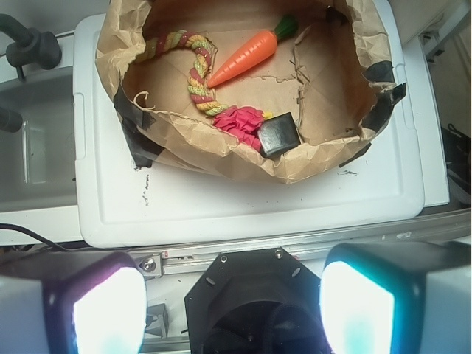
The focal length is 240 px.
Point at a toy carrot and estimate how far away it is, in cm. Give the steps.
Position in the image: (261, 46)
Edges: (245, 44), (258, 63)
Span in the image = sqrt((258 - 245)^2 + (63 - 44)^2) = 23 px
Physical span: about 2.5 cm
Depth = focal length * physical span / span in the image = 240 * 2.5 / 23 = 26.1 cm
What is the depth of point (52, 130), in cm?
29.7
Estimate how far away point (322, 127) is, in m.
0.283
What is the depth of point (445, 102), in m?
0.281
